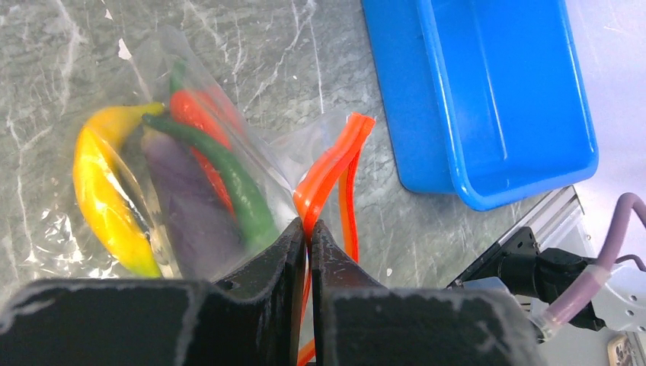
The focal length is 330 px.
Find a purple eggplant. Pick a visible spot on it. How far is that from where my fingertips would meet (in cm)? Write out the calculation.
Where the fingertips would meet: pixel (308, 223), depth ~ 14.9 cm
Purple eggplant: pixel (203, 232), depth ~ 29.4 cm
Ahead = object depth - fingertip depth = 29.4 - 14.9 = 14.5 cm
Right of the fingertips ~ -10.1 cm
Down from the fingertips ~ 2.5 cm
Distance = sqrt(ahead**2 + right**2 + down**2) = sqrt(14.5**2 + (-10.1)**2 + 2.5**2) = 17.8 cm
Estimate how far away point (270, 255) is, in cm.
9.8
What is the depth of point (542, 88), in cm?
50.9
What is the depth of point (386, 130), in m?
0.456
